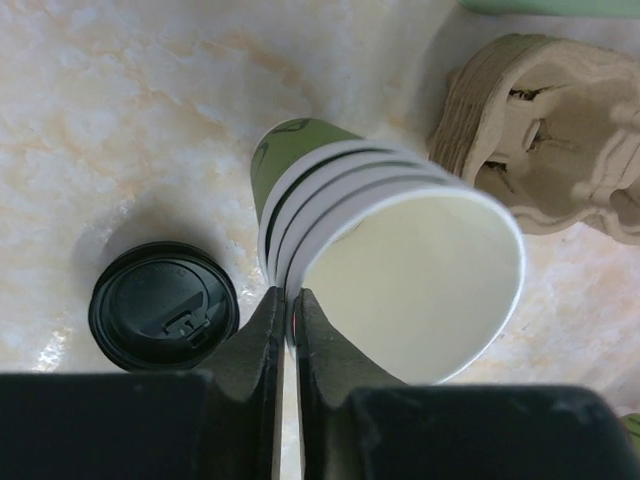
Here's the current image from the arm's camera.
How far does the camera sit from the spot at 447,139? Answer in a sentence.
That's 25.0 cm.
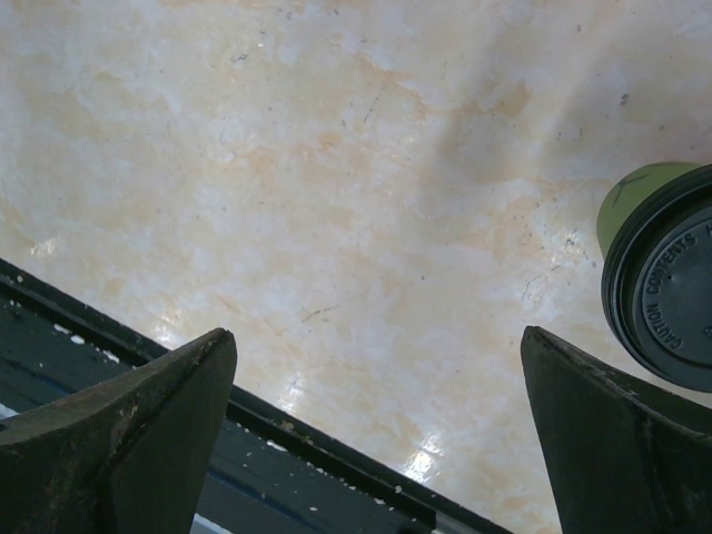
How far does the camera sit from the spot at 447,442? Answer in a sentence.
That's 35.3 cm.
